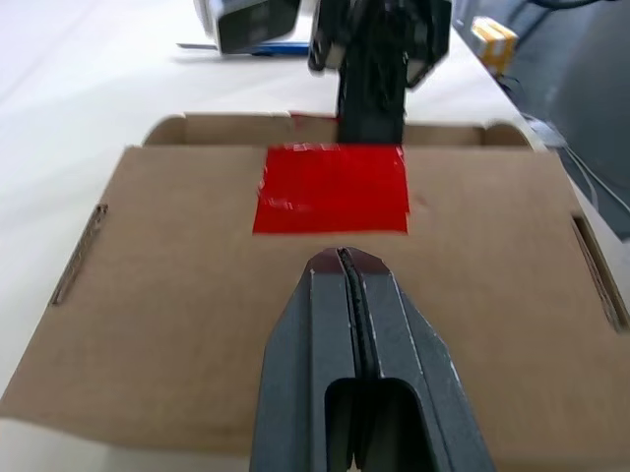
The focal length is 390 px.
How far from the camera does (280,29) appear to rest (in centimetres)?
18.0

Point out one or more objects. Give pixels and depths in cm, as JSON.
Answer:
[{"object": "tape", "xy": [333, 187], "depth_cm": 12.5}]

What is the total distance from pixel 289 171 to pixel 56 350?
8.4 centimetres

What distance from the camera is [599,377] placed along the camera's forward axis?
0.090 metres

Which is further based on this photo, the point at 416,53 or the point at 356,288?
the point at 416,53

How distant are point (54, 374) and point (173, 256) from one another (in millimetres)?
41

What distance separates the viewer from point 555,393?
87 mm

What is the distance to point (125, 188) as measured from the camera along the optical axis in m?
0.131

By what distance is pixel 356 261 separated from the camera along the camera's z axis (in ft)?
0.279

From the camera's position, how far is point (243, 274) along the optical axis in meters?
0.106

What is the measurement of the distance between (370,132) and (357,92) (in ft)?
0.054

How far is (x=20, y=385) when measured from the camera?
0.309 feet

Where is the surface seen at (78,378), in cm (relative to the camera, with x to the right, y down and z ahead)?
(-5.7, 3.4, 9.3)

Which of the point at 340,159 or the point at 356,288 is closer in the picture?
the point at 356,288

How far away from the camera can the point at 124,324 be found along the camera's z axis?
0.329 feet

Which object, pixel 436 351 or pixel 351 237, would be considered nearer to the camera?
pixel 436 351

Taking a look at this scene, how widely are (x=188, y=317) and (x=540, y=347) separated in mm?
89

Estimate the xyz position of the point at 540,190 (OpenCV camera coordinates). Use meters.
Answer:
(0.073, -0.015, 0.124)
